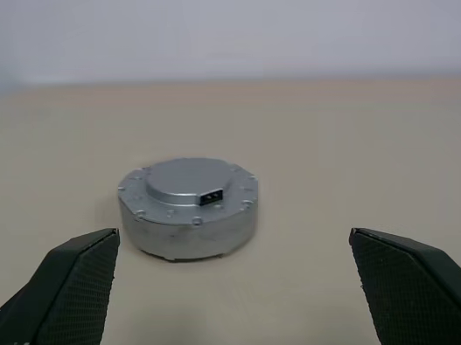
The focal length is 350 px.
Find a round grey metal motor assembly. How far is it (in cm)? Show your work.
Position in the image: (190, 209)
Edges: (121, 209), (256, 209)
Apparent size = 256 - 121 = 135 px
True size ~ 7.9 cm
Distance = focal length * true size / apparent size = 350 * 7.9 / 135 = 20.5 cm
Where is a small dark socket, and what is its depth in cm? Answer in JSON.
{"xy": [213, 196], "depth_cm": 19.4}
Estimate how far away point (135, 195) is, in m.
0.205
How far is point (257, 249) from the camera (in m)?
0.202
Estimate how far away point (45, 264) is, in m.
0.071
